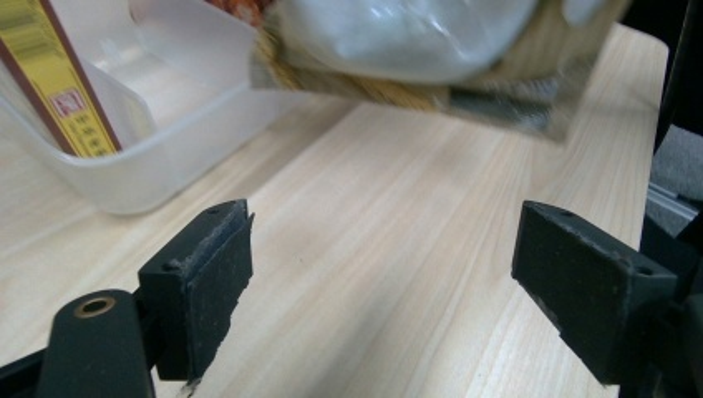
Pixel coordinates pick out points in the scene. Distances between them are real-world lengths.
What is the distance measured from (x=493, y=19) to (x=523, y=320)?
0.466ft

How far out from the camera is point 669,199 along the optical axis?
114.4cm

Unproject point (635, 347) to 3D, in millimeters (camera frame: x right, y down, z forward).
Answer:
(52, 27, 65)

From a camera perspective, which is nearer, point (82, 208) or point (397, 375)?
point (397, 375)

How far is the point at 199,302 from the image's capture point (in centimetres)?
6.7

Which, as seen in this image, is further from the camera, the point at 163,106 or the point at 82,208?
the point at 163,106

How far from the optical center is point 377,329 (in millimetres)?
169

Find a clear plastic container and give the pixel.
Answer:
(166,156)

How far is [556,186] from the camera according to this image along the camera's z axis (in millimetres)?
246

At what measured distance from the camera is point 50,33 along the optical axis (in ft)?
0.442

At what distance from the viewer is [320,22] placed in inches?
5.19

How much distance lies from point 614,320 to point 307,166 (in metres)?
0.183

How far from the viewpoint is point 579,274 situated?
74 millimetres

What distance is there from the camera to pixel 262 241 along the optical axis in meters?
0.189

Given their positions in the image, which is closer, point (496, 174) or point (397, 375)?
point (397, 375)

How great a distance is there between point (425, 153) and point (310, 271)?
0.118m

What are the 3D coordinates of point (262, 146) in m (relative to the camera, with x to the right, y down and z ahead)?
(-0.057, -0.034, 0.231)
